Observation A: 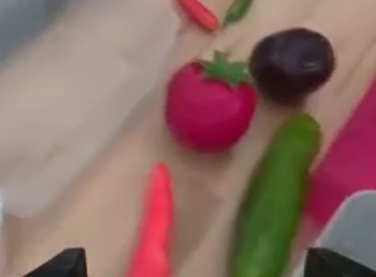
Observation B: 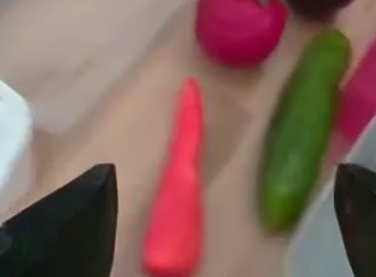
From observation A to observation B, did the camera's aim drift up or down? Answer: Down
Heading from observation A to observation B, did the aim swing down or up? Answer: Down
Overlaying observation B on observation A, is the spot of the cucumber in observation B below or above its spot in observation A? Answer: Above
